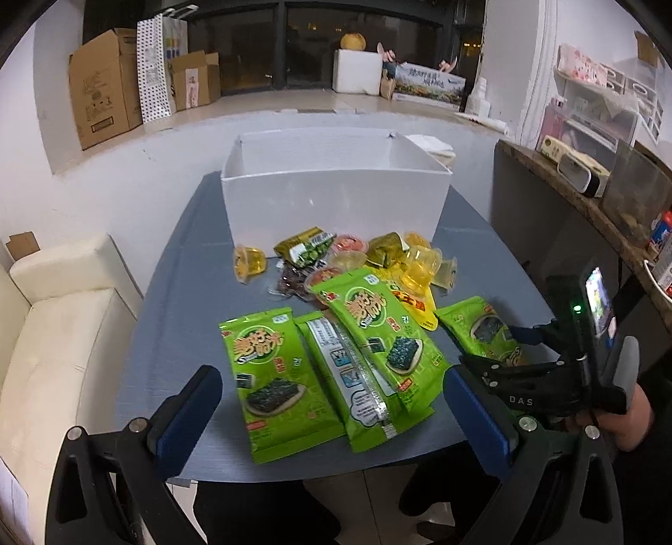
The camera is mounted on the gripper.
Where in the image can you see a grey table? If something is missing from the image, reply 'NOT_FOUND'. x=183, y=319
What distance is the white open box at x=336, y=197 from the camera at? Give it in centimetres. If something is missing from the image, reply 'NOT_FOUND'. About 30.5 centimeters.
Give me the range from the camera to the spot at pixel x=365, y=378. Give it in centimetres. About 21.8 centimeters.
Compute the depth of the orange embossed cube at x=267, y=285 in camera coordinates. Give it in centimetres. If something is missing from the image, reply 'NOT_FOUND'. NOT_FOUND
